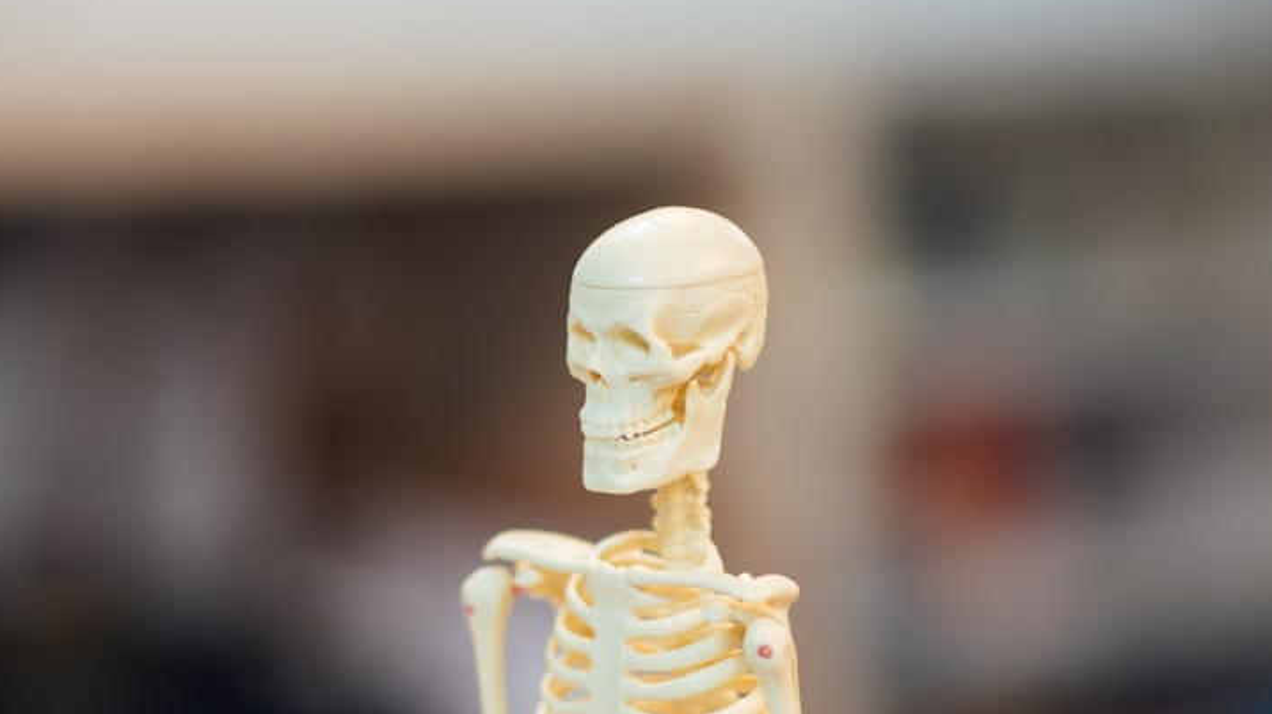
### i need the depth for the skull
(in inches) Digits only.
27.7

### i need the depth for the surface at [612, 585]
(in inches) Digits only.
29.1

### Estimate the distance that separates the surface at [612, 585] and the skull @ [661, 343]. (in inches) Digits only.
2.4

